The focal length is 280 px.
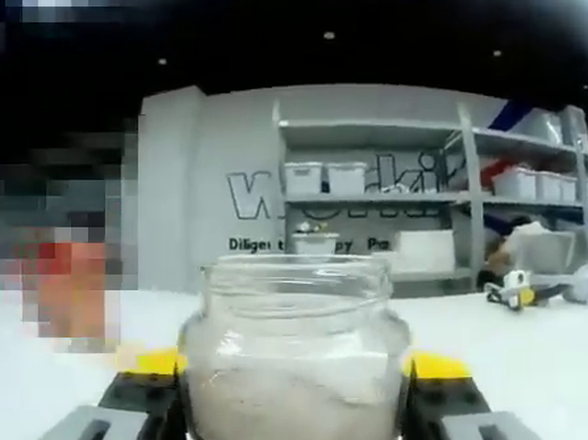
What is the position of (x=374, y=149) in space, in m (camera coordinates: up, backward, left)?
(0.664, -2.461, -0.747)

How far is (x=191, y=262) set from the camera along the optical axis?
263.2cm

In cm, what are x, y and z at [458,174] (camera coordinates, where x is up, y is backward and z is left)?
(44.9, -232.8, -158.8)

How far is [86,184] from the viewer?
10.437 feet

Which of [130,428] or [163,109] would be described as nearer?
[130,428]

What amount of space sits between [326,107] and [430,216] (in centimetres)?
146.1

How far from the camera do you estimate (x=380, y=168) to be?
97.27 inches

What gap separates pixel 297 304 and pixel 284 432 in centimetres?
4.2

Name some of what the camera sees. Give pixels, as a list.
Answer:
- clear glass jar (294, 389)

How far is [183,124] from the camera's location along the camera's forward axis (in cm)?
253.8

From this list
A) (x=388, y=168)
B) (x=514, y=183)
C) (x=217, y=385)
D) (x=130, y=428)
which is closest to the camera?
(x=130, y=428)

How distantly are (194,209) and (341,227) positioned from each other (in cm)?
145.2

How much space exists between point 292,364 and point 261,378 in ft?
0.035

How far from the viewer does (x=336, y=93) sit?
8.514 ft

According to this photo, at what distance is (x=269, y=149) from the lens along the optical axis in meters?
2.636

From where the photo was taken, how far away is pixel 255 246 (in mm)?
2580

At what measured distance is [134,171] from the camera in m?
2.548
